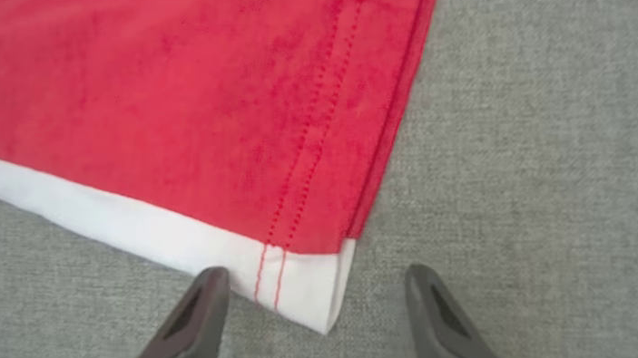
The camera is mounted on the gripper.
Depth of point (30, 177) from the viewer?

0.129 meters

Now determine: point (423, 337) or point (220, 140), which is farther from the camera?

Point (220, 140)

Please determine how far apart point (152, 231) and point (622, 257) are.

0.115 meters

